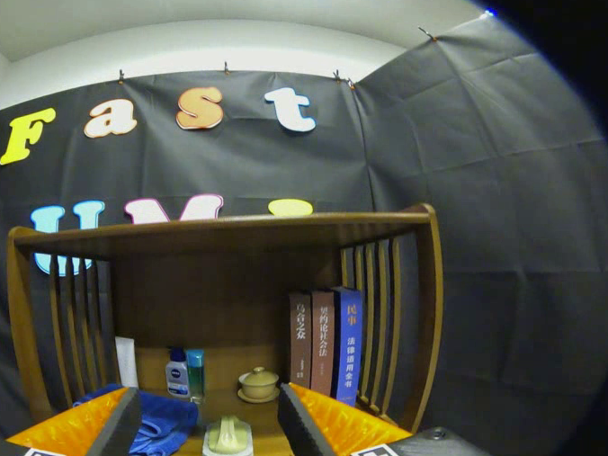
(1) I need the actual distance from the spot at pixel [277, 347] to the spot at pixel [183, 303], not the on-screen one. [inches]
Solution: 9.7 inches
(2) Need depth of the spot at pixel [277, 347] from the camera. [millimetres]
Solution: 612 millimetres
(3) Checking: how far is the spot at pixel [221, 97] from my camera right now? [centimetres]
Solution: 126.1 centimetres
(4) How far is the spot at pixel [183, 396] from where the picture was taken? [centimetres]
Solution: 48.9 centimetres
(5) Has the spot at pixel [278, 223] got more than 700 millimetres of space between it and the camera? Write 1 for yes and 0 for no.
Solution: 0
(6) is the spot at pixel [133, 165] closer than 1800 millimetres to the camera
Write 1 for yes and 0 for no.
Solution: 1
